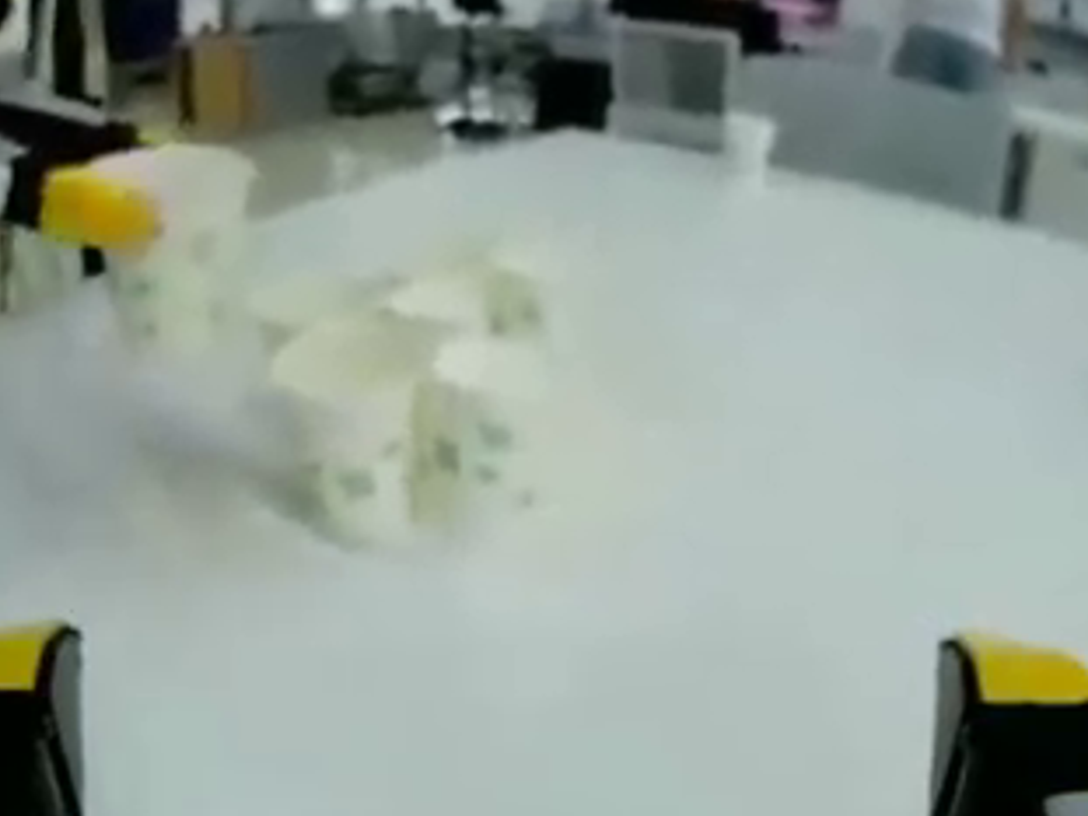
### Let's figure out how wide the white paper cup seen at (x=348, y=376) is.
5.5cm

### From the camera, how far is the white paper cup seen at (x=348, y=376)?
32.7cm

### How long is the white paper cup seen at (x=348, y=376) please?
10.8cm

